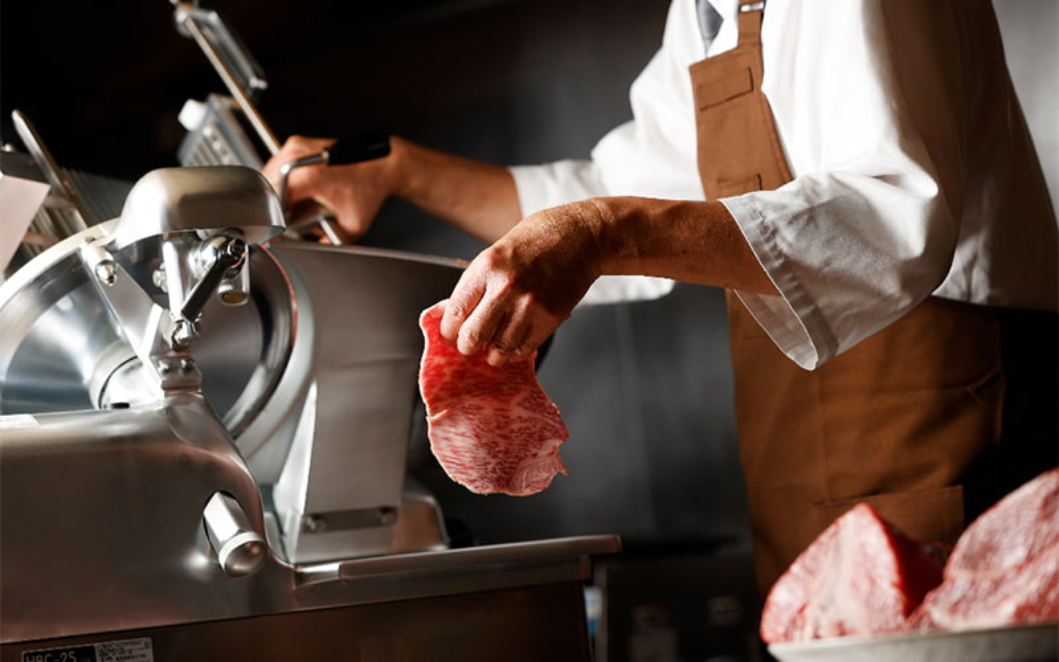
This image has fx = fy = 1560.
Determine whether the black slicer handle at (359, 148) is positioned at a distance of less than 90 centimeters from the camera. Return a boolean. false
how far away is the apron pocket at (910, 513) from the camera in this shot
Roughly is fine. 137 centimeters
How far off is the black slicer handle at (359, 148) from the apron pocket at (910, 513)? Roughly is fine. 58 centimeters
